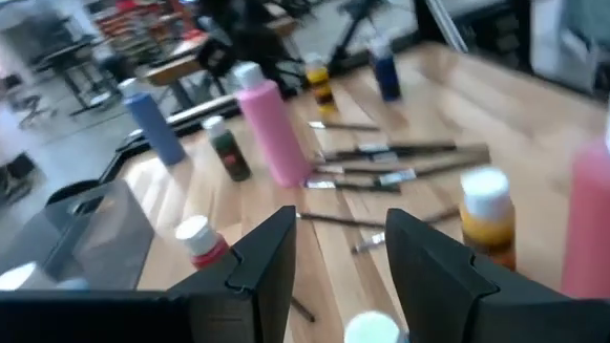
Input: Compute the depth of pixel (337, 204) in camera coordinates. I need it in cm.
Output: About 40 cm
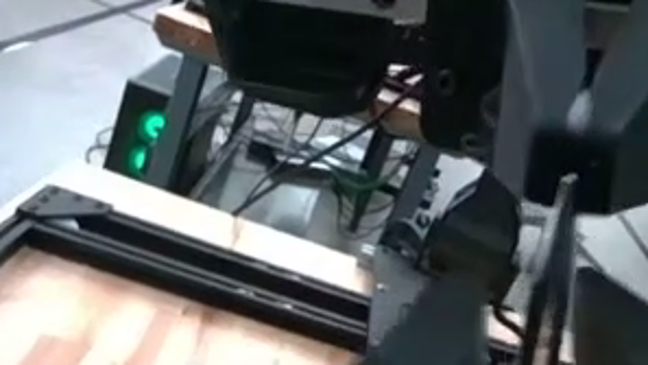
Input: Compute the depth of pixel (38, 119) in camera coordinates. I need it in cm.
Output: About 304 cm
